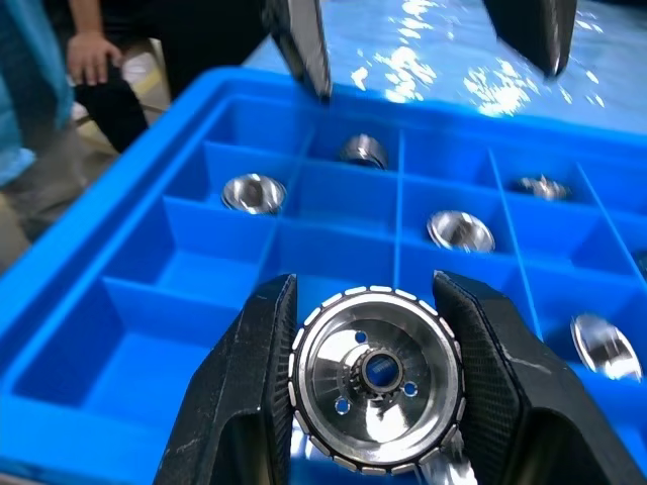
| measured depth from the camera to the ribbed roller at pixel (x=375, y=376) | 8.3 centimetres |
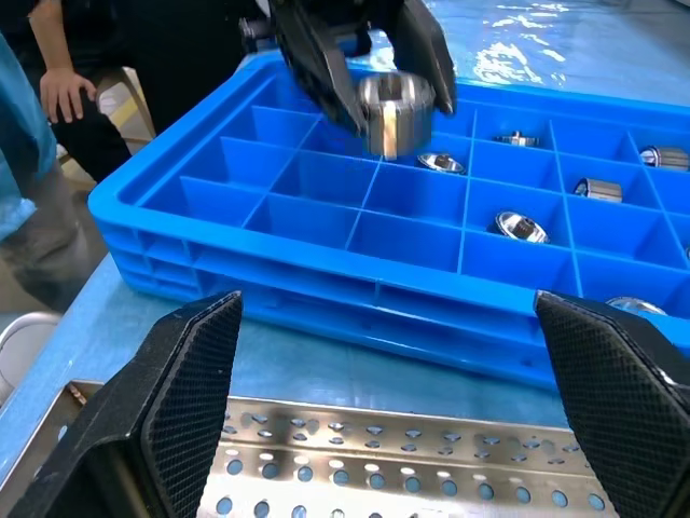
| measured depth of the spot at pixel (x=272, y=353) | 19.6 centimetres |
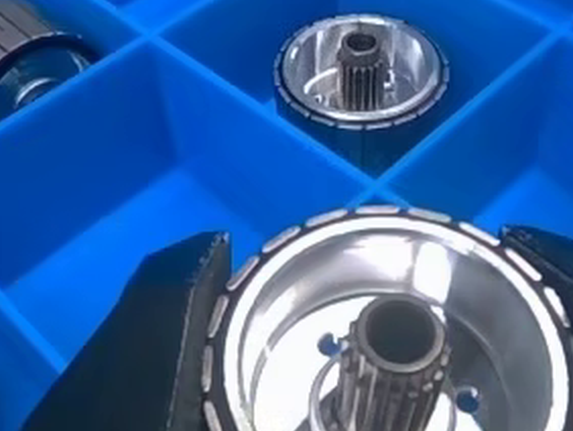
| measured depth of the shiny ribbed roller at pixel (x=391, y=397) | 7.7 centimetres |
